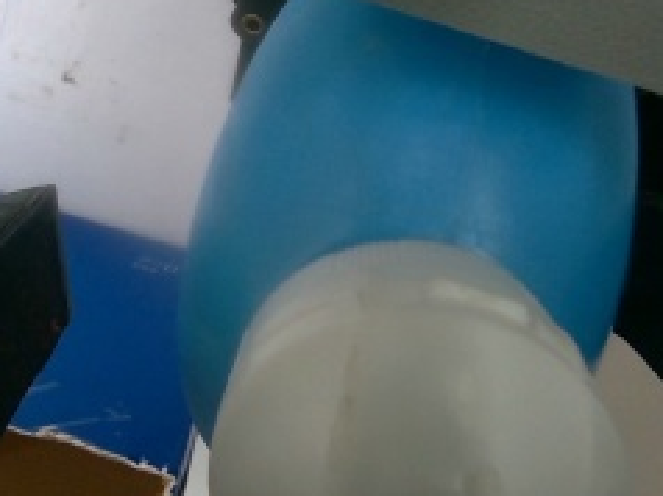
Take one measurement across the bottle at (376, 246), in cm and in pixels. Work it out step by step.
Actual span ~ 5.7 cm
Edges: (192, 241), (626, 255)
Span in pixels = sqrt((626 - 192)**2 + (255 - 241)**2) = 434 px
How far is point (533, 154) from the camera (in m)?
0.071
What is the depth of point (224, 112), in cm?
33.0
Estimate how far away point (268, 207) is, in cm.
7.5
